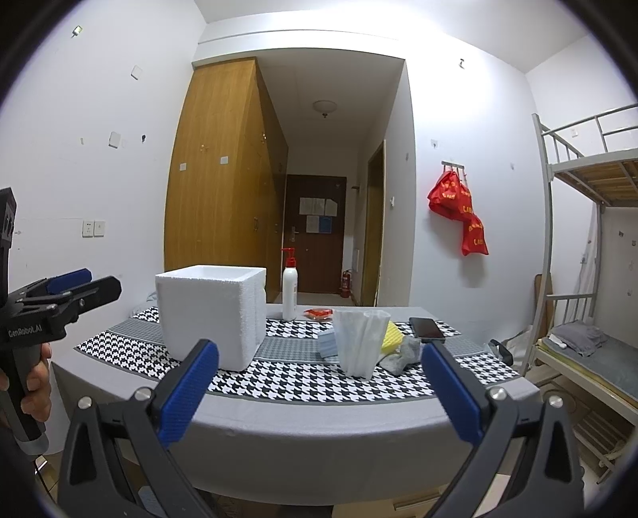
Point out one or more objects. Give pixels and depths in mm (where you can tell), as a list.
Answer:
- grey table [319, 430]: 260 mm
- black phone [426, 328]: 596 mm
- red packet [318, 314]: 683 mm
- lotion pump bottle [289, 292]: 657 mm
- yellow sponge [390, 337]
- crumpled grey cloth [406, 354]: 402 mm

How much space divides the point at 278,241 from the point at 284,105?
2077 mm

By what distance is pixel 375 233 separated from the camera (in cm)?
307.0

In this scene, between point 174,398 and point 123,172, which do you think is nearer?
point 174,398

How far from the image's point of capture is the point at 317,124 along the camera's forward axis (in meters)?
2.996

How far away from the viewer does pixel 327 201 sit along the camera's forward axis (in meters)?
4.093

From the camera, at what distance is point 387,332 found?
18.78 inches

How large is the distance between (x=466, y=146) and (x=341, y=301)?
2.798m

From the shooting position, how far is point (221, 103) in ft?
4.905

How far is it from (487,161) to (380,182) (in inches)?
56.20

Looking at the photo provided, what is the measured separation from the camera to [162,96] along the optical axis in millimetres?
1174

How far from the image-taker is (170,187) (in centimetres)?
158.0

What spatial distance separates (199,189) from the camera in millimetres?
1588

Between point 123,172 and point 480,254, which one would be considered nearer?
point 123,172

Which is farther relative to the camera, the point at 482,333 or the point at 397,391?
the point at 482,333

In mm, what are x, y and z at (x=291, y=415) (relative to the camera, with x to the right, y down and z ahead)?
(-38, 194, 287)

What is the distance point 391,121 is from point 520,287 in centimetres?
192.6

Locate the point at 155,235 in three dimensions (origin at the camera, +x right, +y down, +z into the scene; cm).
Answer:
(-122.0, -26.5, 150.8)
